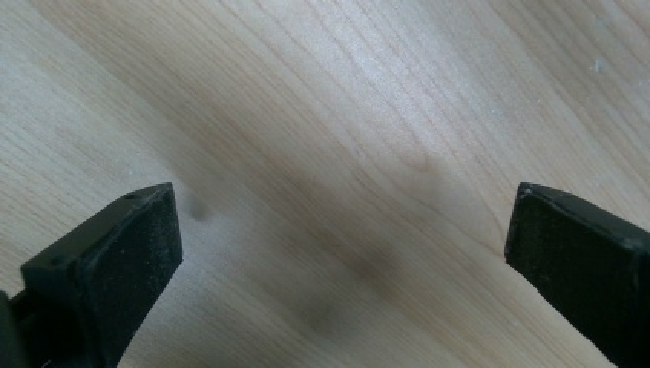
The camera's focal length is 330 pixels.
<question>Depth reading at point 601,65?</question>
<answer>about 4.3 inches</answer>
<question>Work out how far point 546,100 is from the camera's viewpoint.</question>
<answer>about 4.3 inches</answer>
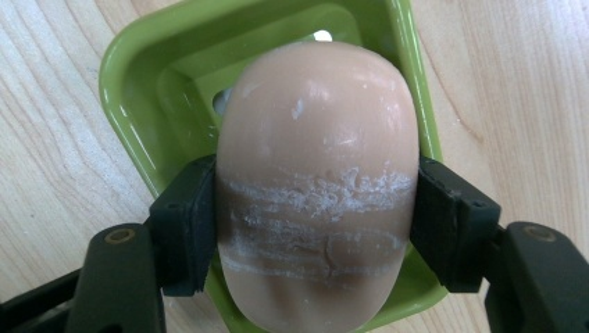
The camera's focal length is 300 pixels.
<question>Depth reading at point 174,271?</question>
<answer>about 2.7 inches</answer>
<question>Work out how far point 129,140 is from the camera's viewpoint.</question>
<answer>about 3.6 inches</answer>
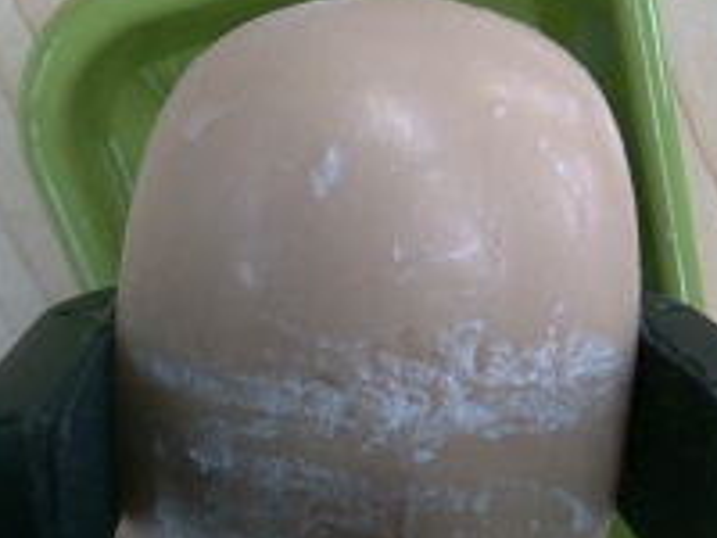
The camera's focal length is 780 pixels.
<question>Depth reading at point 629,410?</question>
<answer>about 3.4 inches</answer>
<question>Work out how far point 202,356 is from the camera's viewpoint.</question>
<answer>about 2.9 inches</answer>
